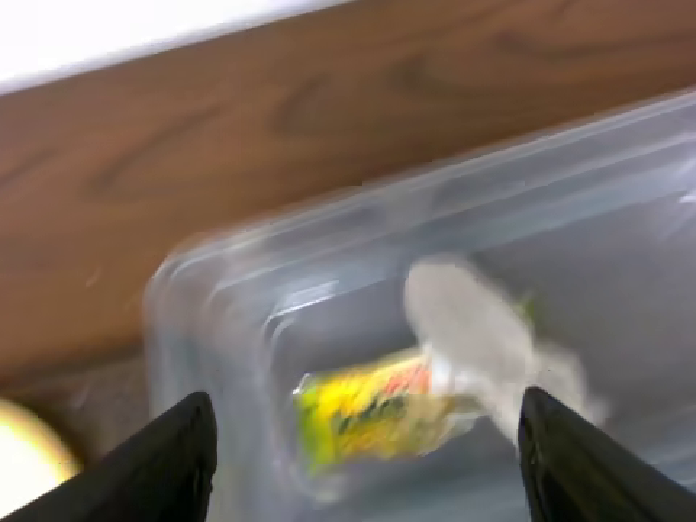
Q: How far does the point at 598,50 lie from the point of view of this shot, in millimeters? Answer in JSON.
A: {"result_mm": 308}
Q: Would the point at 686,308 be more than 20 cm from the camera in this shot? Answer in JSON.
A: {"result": true}
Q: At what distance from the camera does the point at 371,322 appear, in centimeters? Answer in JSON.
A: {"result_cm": 27.4}
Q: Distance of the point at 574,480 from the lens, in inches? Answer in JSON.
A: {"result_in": 3.0}
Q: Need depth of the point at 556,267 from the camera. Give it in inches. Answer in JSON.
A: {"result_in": 10.6}
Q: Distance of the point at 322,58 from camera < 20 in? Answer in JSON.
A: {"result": true}
